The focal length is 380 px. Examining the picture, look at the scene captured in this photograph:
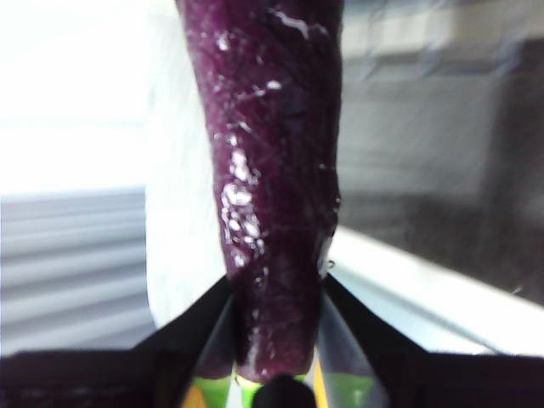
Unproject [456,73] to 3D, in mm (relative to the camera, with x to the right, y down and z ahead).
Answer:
(85, -62, 185)

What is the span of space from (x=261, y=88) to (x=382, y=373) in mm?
60

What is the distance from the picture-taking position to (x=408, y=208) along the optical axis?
21.4 cm

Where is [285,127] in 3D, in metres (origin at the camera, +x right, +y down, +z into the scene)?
(0.001, -0.017, 0.084)

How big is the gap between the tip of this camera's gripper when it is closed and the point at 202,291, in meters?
0.352

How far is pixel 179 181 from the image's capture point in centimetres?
48.5

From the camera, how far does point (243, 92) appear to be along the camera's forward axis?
8.1cm

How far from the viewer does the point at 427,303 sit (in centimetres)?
16.5

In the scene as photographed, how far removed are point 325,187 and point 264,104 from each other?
25 millimetres

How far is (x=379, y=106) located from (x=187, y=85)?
0.917 ft

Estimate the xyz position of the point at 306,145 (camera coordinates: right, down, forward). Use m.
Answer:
(0.006, -0.013, 0.087)

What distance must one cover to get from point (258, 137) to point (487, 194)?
139 millimetres

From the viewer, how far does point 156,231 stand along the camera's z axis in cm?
57.9

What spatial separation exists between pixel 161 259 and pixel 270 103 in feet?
1.747

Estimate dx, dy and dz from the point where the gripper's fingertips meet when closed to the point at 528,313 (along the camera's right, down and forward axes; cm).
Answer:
(8.7, 1.3, 0.1)

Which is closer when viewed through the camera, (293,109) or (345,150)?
(293,109)

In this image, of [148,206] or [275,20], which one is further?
[148,206]

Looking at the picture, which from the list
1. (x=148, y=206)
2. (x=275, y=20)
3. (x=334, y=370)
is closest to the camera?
(x=275, y=20)

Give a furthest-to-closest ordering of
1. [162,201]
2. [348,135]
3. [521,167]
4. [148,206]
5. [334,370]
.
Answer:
1. [148,206]
2. [162,201]
3. [348,135]
4. [521,167]
5. [334,370]

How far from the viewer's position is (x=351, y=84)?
0.782ft

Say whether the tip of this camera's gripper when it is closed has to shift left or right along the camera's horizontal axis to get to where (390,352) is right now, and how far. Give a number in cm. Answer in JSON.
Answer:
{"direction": "right", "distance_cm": 2.3}

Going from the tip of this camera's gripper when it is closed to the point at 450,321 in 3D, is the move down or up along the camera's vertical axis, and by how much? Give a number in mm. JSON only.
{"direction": "down", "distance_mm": 23}

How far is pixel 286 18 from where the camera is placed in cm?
7.7

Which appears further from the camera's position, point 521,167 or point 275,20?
point 521,167

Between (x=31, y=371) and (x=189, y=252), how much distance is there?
1.446 ft

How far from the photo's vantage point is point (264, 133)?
84mm

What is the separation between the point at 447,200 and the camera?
0.640 feet
